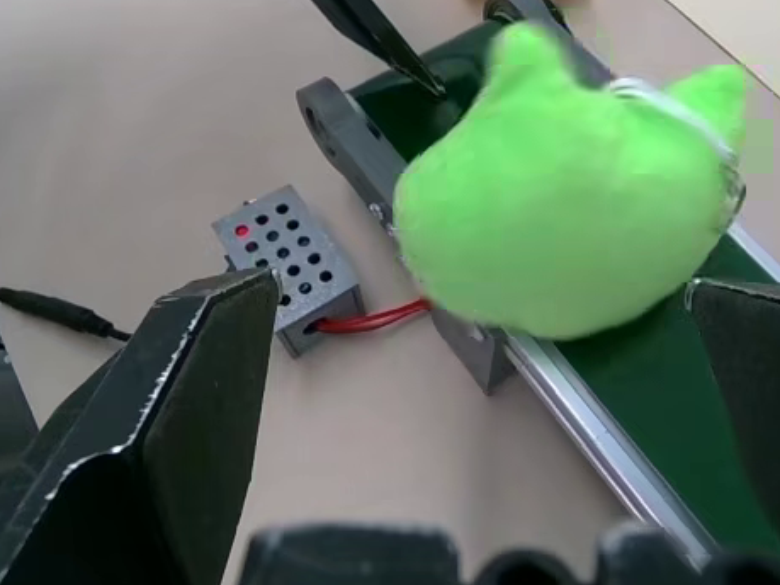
The real width of the toy is roughly 93 mm.
The camera is separated from the toy by 171 mm.
